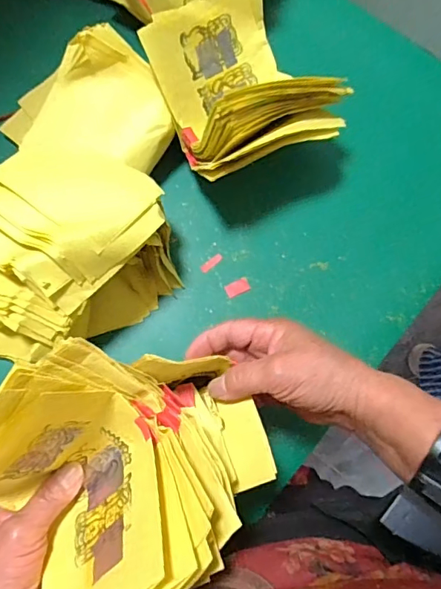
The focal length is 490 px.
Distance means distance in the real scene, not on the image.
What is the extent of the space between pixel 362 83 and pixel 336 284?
22.7 centimetres

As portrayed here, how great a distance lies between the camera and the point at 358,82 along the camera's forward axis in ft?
1.824

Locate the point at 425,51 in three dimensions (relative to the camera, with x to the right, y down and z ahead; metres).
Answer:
(0.225, -0.266, 0.563)

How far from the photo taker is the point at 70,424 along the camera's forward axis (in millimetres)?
319

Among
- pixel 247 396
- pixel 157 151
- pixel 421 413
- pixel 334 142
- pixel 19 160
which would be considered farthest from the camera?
pixel 334 142

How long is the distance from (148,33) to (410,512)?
431mm

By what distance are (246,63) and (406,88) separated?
18.2cm

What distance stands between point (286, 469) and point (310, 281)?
7.36 inches

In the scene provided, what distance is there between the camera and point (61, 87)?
18.54 inches

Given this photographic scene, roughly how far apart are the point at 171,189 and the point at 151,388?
255 millimetres

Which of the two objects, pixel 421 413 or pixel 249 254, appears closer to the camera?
pixel 421 413

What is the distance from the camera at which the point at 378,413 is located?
0.332 metres

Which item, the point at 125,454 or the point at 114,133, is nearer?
the point at 125,454

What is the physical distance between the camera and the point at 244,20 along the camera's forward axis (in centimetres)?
49.4

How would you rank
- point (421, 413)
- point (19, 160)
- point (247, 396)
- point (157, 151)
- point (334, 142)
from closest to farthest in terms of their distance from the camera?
point (421, 413), point (247, 396), point (19, 160), point (157, 151), point (334, 142)

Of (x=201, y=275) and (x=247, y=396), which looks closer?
(x=247, y=396)

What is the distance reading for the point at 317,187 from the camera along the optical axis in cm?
53.6

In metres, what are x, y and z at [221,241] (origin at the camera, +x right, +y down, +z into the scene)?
(0.001, -0.055, 0.511)

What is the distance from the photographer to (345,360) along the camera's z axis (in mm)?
345

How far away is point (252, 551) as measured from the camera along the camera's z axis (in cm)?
33.7

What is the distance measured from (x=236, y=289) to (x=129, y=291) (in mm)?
108

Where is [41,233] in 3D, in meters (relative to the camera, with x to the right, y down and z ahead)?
(-0.139, -0.047, 0.376)

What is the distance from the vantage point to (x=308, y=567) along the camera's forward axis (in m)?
0.316
